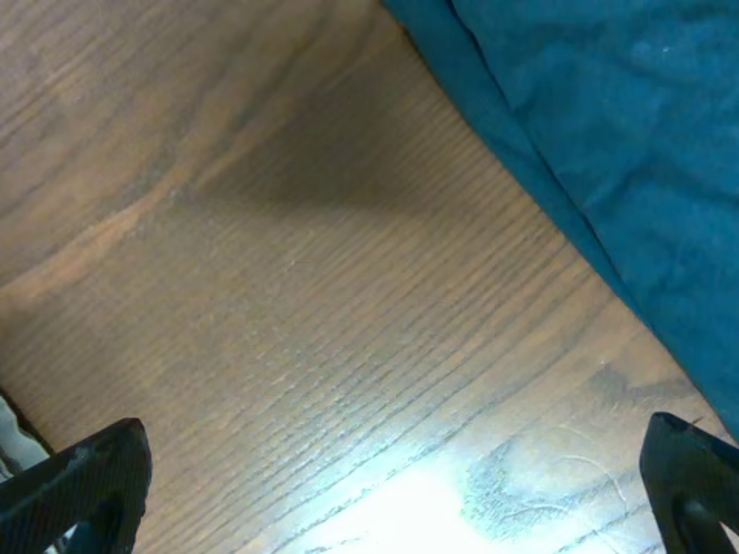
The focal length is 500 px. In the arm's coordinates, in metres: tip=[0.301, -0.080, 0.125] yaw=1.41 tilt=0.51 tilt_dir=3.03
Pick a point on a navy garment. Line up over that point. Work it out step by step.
Navy garment: pixel (682, 118)
Spot straight below the gripper: (401, 375)
Error right in the image ~ 0.129 m
Error up in the image ~ 0.118 m
Image right, in the arm's axes = (cos(yaw), sin(yaw)) = (cos(1.41), sin(1.41)) = (0.160, 0.987)
Image up, in the arm's axes = (-sin(yaw), cos(yaw)) = (-0.987, 0.160)
Move = error right * image right + error up * image up = 0.129 * (0.160, 0.987) + 0.118 * (-0.987, 0.160) = (-0.096, 0.146) m
Target = tip + move = (0.301, -0.080) + (-0.096, 0.146) = (0.205, 0.066) m
Length of the move = sqrt((-0.096)**2 + 0.146**2) = 0.175 m
Lined up before the move (within 0.02 m)? 0.175 >= 0.02, so no
